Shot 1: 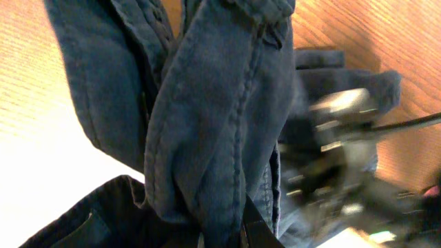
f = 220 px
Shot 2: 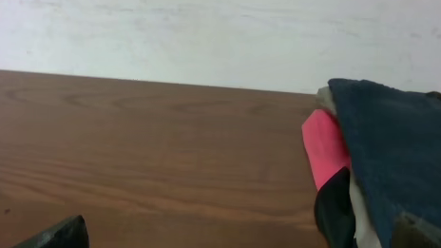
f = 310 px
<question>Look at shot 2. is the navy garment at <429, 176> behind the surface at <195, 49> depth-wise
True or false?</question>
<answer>false</answer>
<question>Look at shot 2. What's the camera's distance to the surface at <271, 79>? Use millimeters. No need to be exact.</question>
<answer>approximately 584 millimetres</answer>
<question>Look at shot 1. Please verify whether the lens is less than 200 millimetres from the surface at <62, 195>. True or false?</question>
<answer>false</answer>
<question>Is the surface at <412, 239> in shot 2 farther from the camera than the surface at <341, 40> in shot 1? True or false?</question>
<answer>false</answer>
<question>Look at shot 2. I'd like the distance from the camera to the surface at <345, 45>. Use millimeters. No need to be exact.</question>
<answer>approximately 533 millimetres</answer>
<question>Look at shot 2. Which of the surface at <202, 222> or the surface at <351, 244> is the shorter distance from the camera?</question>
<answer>the surface at <351, 244></answer>
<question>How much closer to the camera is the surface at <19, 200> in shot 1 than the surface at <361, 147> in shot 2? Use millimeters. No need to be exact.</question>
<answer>120 millimetres</answer>
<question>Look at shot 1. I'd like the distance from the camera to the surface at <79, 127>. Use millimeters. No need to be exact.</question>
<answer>approximately 233 millimetres</answer>
